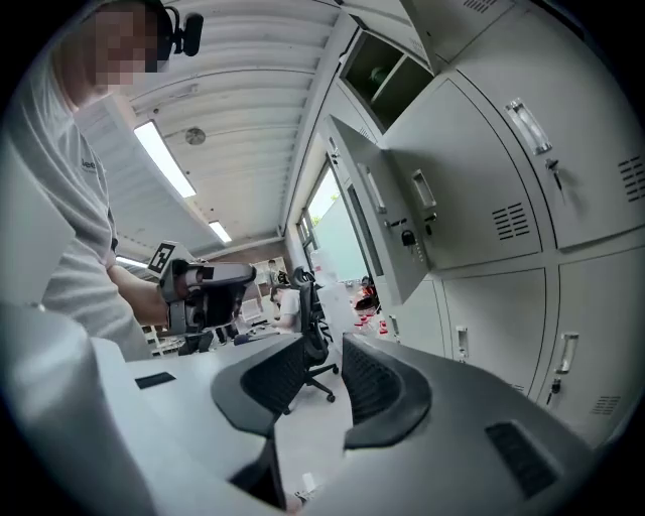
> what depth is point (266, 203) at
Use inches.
The depth is 129.8 inches.
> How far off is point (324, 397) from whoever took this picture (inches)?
I'd say 41.2 inches.
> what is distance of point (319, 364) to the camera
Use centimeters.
It's 109.8 centimeters away.
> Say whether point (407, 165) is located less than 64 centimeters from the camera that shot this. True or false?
True
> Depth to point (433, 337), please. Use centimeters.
Estimated at 41.9 centimeters.
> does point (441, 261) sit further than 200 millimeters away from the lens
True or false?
True
